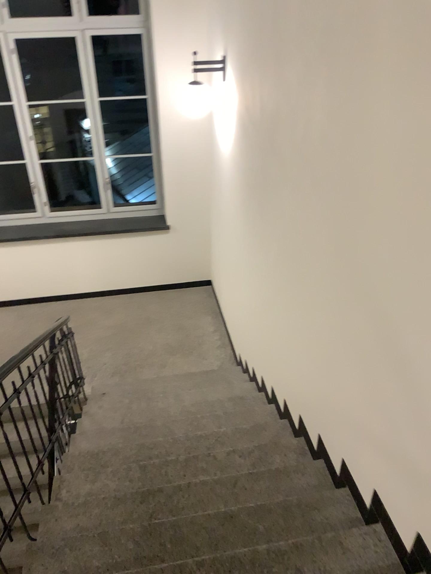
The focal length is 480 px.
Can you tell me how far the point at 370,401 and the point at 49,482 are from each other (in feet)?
5.98

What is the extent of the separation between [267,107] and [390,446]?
2155 millimetres

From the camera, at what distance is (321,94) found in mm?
2227

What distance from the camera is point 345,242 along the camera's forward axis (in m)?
2.14

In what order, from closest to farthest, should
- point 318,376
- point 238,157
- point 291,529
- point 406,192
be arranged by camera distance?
point 406,192
point 291,529
point 318,376
point 238,157

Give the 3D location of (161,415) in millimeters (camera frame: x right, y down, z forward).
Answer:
(-417, 1058, 3766)

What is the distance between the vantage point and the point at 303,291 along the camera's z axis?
280 centimetres

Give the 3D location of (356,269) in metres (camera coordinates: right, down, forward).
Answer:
(0.61, -0.05, 2.06)

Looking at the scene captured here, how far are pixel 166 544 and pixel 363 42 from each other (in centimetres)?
225

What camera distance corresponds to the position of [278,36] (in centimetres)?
271

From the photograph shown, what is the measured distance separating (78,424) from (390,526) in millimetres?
2493

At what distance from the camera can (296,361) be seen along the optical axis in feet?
10.0

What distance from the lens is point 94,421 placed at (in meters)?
3.74

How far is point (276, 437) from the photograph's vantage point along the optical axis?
10.3ft

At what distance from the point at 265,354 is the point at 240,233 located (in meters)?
1.12

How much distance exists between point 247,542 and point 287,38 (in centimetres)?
252

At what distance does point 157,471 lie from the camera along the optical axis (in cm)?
282

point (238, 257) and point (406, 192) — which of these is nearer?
point (406, 192)

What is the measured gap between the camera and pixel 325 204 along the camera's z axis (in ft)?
7.65

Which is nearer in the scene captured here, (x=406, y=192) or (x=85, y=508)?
(x=406, y=192)

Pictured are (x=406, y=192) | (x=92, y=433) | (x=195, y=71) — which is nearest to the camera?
(x=406, y=192)

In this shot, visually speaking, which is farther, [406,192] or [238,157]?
[238,157]

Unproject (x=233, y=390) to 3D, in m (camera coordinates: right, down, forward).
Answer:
(0.17, 0.97, 4.23)
